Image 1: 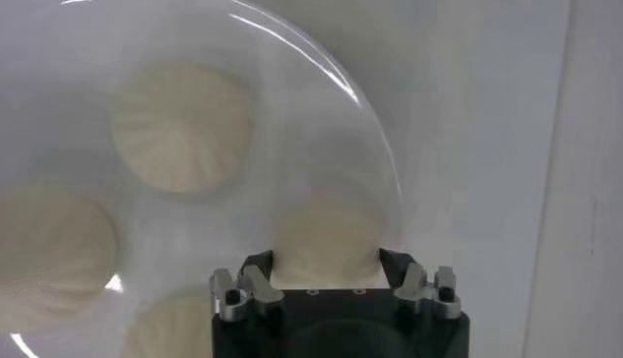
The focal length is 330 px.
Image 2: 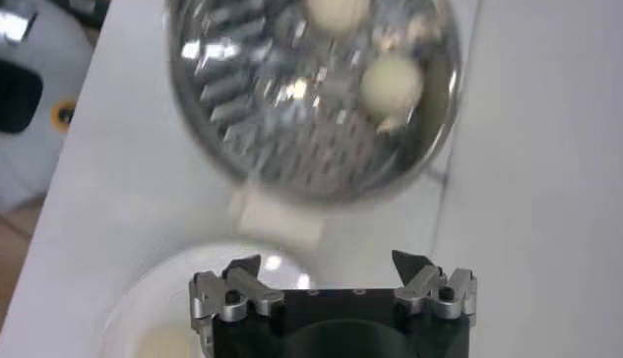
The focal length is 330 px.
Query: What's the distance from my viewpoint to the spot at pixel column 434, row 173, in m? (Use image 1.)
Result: 0.271 m
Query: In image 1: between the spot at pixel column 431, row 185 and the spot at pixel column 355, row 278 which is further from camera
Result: The spot at pixel column 431, row 185
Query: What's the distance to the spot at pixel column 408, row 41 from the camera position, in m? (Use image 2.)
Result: 0.386 m
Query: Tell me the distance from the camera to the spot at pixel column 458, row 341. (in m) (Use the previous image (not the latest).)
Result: 0.134 m
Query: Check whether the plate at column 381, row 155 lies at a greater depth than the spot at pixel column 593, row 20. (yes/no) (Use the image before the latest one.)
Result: No
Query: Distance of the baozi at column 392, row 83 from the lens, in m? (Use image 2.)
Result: 0.372 m
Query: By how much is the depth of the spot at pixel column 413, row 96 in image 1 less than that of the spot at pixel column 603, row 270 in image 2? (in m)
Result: 0.368 m
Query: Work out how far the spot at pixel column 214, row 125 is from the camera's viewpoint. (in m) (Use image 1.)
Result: 0.237 m
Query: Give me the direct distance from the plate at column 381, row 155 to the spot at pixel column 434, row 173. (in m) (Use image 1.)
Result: 0.051 m
